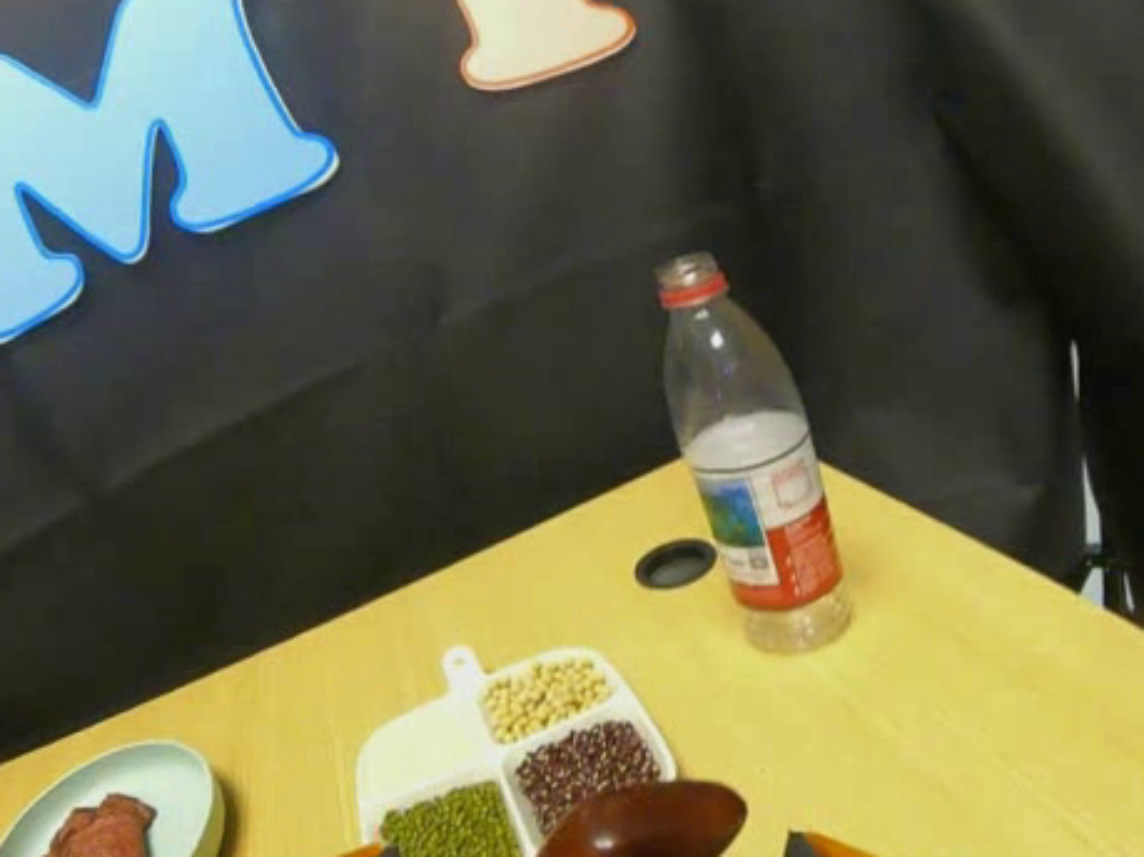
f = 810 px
30 mm wide hole, the bottle at (734, 402) pass or not
a: Yes
b: No
b
